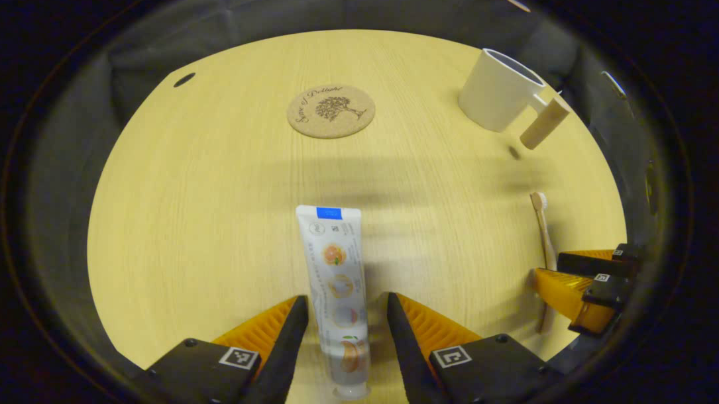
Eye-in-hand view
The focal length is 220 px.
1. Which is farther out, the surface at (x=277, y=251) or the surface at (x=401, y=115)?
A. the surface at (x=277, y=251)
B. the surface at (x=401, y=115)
B. the surface at (x=401, y=115)
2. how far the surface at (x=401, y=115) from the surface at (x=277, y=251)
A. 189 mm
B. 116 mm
A. 189 mm
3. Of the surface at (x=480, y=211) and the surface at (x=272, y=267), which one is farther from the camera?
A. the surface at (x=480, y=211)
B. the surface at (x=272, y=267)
A. the surface at (x=480, y=211)
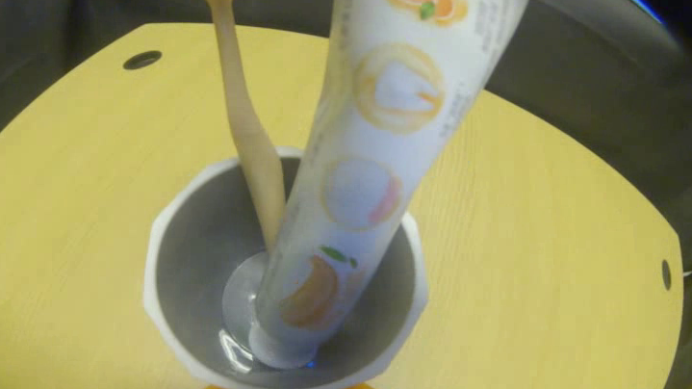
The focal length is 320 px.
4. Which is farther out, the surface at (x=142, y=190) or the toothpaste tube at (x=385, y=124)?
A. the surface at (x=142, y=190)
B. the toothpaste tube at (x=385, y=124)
A. the surface at (x=142, y=190)
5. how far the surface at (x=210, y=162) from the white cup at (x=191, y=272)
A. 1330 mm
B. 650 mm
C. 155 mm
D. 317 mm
C. 155 mm
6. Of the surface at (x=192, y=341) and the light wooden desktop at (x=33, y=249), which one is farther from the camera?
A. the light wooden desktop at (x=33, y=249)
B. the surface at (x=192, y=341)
A. the light wooden desktop at (x=33, y=249)
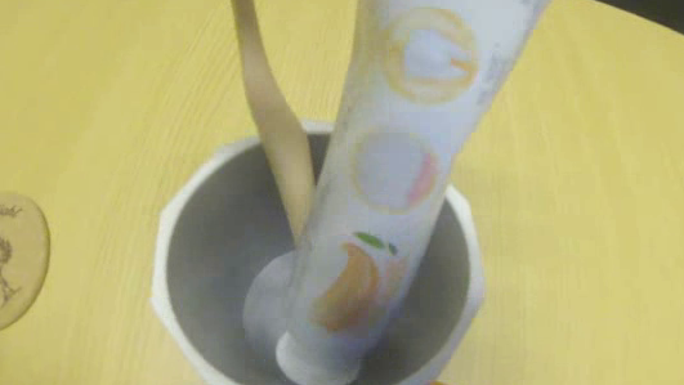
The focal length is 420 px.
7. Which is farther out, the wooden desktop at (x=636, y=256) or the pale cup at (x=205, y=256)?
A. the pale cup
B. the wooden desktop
B. the wooden desktop
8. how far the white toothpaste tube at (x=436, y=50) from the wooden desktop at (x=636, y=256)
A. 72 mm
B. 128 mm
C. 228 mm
C. 228 mm
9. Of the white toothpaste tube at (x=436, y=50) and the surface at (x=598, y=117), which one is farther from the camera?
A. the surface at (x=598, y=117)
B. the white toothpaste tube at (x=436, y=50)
A. the surface at (x=598, y=117)
